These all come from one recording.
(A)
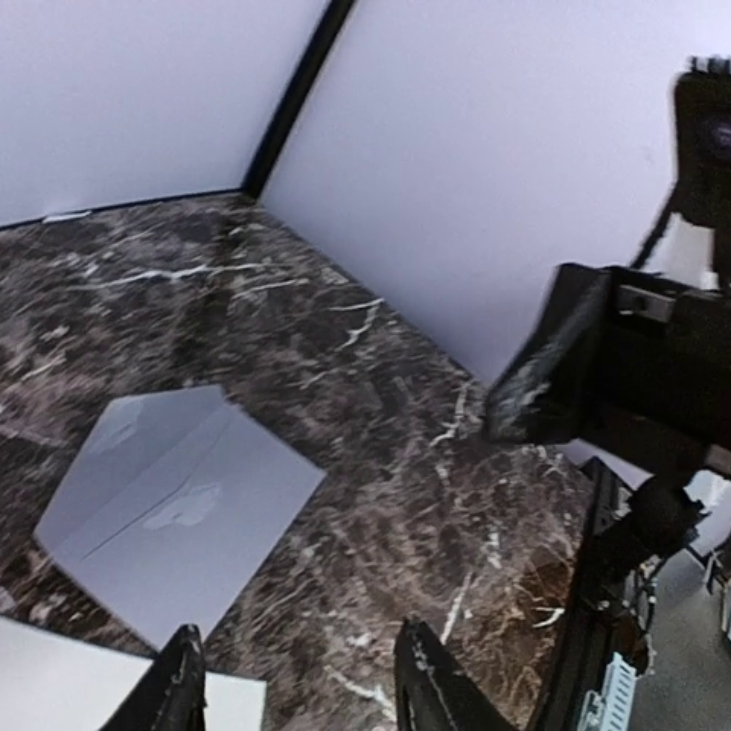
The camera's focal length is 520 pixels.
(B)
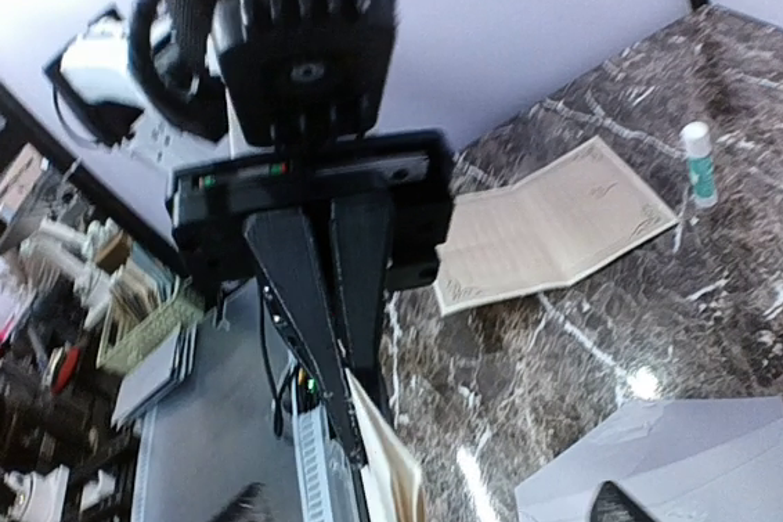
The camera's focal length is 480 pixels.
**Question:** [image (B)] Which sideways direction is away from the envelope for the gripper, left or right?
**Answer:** Left.

